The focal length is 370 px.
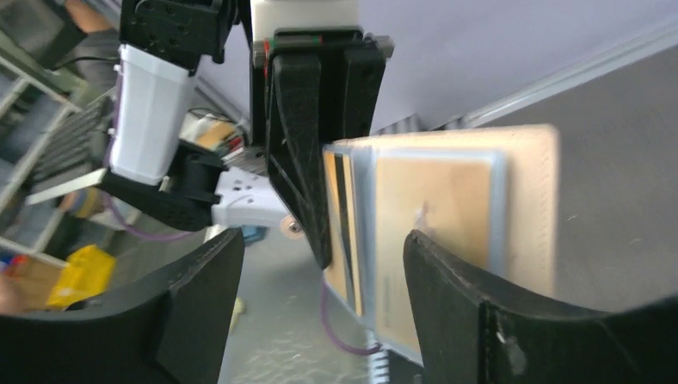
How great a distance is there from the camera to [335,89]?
0.677 feet

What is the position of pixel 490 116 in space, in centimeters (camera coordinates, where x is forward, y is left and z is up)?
(65.8, -26.5, 13.2)

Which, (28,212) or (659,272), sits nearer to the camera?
(659,272)

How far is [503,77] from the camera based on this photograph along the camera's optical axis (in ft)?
2.249

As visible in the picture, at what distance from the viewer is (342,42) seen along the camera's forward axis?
0.191 m

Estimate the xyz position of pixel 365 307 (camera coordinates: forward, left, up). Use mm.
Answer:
(185, -13, -57)

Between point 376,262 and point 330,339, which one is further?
point 330,339

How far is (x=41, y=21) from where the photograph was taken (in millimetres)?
470

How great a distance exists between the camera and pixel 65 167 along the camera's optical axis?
2.161 feet

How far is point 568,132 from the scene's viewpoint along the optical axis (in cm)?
55.2

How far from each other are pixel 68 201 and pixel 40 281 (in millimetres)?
680

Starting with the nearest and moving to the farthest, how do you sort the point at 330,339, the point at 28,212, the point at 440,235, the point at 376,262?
1. the point at 440,235
2. the point at 376,262
3. the point at 330,339
4. the point at 28,212

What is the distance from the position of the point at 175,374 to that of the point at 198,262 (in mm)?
30

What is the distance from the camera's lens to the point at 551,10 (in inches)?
23.10

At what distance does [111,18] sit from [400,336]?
64.9 centimetres

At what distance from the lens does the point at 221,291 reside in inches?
4.59

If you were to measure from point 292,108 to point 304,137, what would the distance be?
0.017m

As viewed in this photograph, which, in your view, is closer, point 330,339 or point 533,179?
point 533,179

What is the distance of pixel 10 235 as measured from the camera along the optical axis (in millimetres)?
2954

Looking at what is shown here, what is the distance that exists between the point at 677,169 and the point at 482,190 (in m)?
0.486

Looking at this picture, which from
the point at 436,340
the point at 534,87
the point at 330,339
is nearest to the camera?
the point at 436,340

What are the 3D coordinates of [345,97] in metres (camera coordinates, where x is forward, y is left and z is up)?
(0.199, -0.003, 0.050)

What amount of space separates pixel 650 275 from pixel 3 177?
13.482ft
